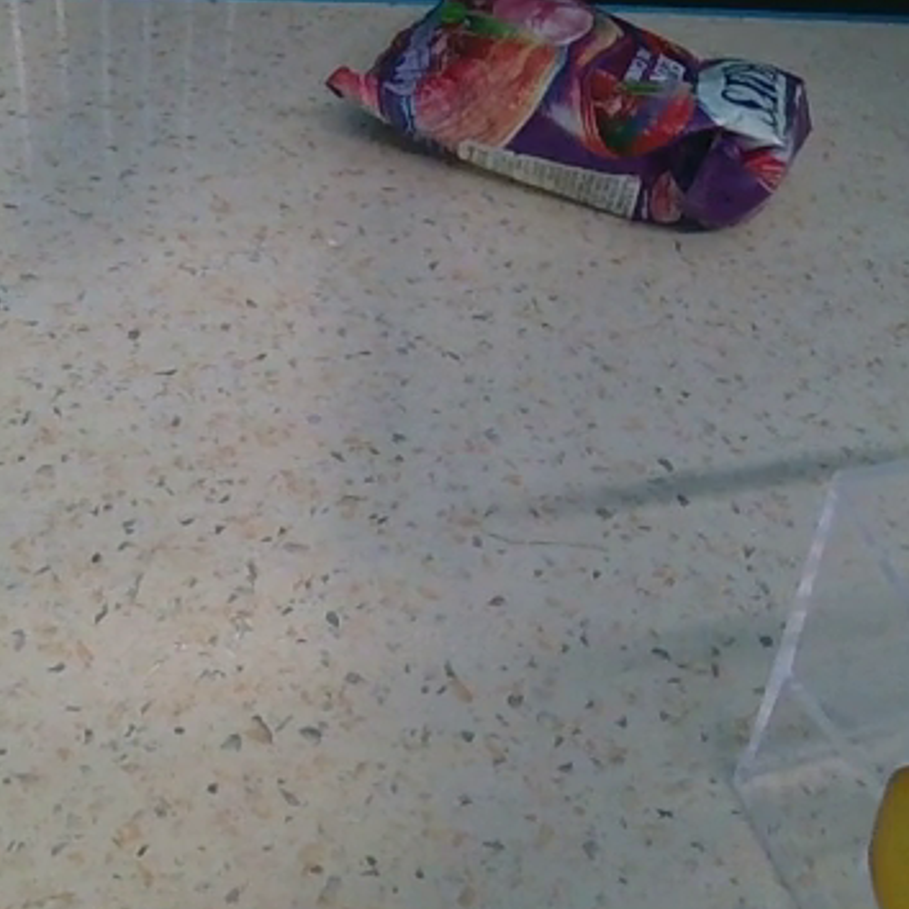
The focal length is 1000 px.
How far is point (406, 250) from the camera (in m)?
0.299
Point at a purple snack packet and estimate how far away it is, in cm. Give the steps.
Location: (579, 96)
Edge pixels: (395, 35), (784, 174)
Apparent span = sqrt((784 - 395)^2 + (174 - 35)^2) = 413 px
Actual span ≈ 13.1 cm
Depth = focal length * actual span / apparent span = 1000 * 13.1 / 413 = 31.7 cm
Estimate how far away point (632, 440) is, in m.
0.255
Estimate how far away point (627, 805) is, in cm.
18.5
